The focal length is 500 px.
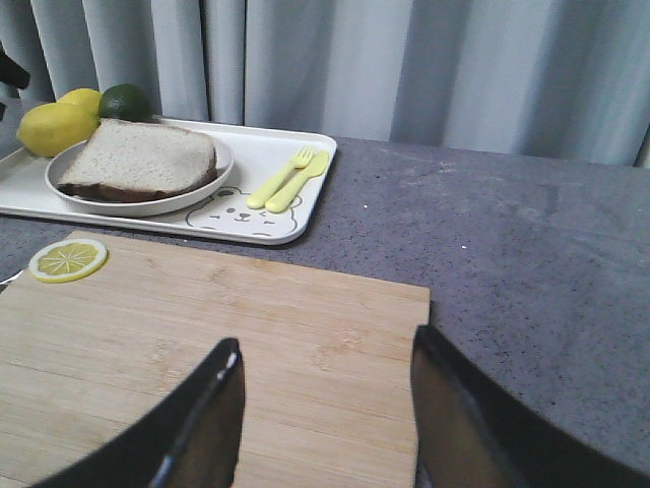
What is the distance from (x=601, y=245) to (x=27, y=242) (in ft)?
1.80

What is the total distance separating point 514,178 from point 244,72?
1.299 ft

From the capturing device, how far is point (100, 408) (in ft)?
1.00

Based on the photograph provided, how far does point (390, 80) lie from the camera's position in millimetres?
687

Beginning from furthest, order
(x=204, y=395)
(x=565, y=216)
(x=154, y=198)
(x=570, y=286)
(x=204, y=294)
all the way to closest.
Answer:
(x=565, y=216)
(x=154, y=198)
(x=570, y=286)
(x=204, y=294)
(x=204, y=395)

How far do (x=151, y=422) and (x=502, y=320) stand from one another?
36.7 cm

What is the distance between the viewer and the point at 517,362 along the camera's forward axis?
363 millimetres

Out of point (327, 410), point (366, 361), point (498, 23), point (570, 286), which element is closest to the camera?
point (327, 410)

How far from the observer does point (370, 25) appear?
0.67m

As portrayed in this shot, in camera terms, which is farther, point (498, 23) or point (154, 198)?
point (498, 23)

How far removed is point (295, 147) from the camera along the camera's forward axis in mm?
668

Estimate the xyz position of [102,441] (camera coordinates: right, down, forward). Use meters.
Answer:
(-0.125, 0.119, 0.286)

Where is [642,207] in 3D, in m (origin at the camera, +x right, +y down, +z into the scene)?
(0.359, -0.027, 0.565)

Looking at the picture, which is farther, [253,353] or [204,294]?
[204,294]

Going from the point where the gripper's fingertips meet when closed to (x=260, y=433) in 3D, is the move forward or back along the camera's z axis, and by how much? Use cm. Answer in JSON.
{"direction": "forward", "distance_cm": 17.4}

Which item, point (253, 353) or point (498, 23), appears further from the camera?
point (498, 23)

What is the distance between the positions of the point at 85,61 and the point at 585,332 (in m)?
0.78

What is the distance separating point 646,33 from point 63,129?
2.305 feet

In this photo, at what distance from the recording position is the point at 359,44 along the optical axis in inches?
27.18

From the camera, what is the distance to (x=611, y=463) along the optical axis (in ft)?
0.21

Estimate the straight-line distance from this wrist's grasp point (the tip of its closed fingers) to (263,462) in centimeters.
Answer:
18.8

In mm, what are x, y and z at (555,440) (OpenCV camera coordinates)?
(32, 28, 69)

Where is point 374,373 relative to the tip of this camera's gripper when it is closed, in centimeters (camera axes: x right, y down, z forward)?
(3.2, 6.1, 21.4)

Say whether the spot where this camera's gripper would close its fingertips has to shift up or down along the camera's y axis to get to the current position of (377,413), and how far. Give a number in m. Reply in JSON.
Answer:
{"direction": "down", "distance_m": 0.078}

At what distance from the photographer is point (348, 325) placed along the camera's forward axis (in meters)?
0.37

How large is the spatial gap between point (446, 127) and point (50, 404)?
0.61 metres

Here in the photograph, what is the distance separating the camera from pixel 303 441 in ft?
0.94
